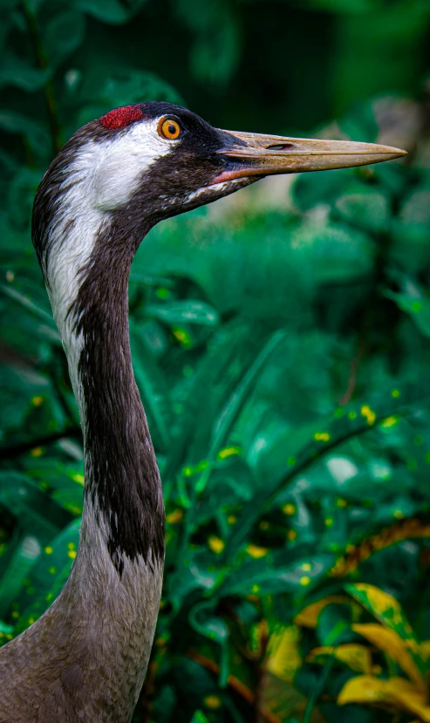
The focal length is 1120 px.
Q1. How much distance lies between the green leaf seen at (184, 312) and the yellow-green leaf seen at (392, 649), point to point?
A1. Roughly 341 millimeters.

